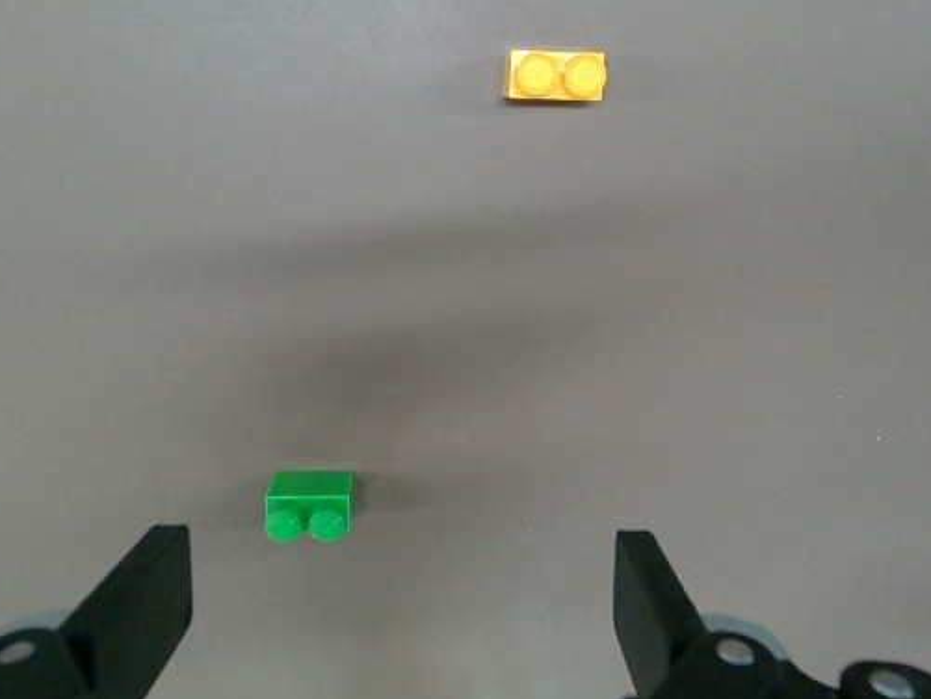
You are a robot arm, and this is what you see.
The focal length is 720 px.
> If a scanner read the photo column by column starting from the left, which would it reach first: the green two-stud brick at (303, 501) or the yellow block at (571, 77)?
the green two-stud brick
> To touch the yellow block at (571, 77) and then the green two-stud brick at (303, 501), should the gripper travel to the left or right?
left
